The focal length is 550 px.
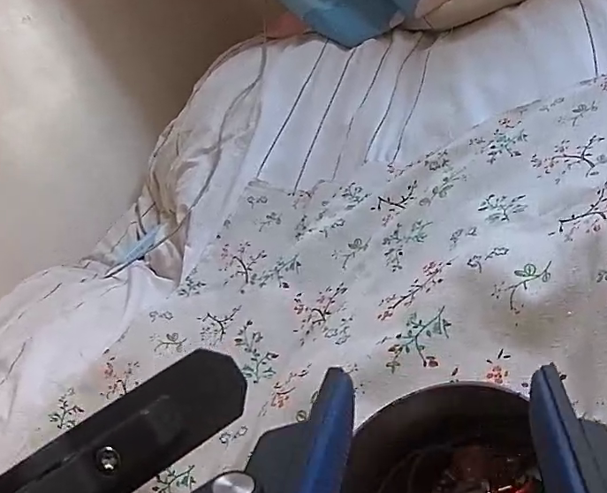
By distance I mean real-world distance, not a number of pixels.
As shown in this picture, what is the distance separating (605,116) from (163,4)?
988mm

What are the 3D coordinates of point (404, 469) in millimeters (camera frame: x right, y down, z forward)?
(38, 92, 209)

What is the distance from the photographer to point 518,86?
498mm

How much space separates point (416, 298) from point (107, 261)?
59.9cm

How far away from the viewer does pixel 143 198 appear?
89.0cm

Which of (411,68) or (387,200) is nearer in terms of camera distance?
(387,200)

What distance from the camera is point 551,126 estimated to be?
15.07 inches

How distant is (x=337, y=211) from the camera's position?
0.52 m

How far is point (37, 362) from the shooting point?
0.50 meters

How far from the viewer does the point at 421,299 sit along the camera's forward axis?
0.986ft

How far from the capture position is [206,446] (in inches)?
14.36

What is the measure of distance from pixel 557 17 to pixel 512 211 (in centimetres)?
37.3

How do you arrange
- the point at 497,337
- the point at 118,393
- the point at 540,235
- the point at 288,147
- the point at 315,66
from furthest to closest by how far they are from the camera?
the point at 315,66 > the point at 288,147 > the point at 118,393 > the point at 540,235 > the point at 497,337

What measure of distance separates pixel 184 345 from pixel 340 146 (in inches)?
12.31

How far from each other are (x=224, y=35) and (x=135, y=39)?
0.23 metres

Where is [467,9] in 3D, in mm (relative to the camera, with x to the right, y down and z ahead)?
(233, -363, 743)

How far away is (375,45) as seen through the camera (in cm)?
81.2

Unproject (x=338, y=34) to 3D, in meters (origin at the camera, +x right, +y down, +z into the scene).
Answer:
(0.045, -0.339, 0.830)

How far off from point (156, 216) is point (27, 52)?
0.41 metres

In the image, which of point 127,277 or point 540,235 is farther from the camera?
point 127,277

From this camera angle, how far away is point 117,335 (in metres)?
0.53

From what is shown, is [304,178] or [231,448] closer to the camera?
[231,448]

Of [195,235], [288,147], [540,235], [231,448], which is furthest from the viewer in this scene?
[288,147]
